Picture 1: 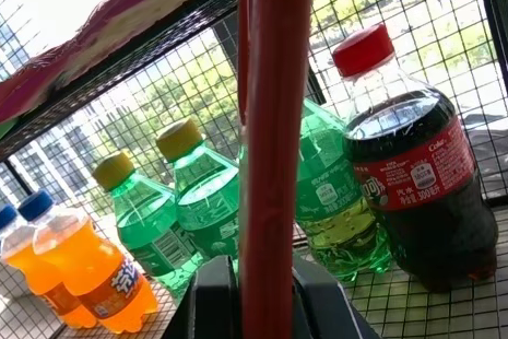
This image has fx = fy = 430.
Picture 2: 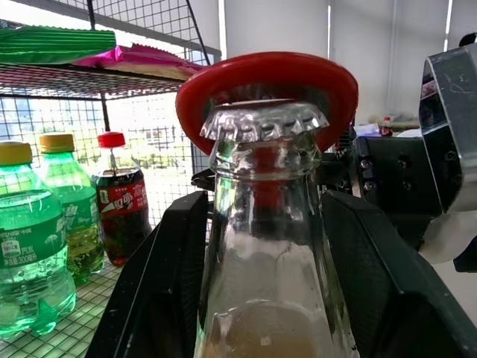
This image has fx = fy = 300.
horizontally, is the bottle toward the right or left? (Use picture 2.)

left

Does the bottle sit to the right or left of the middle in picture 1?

right

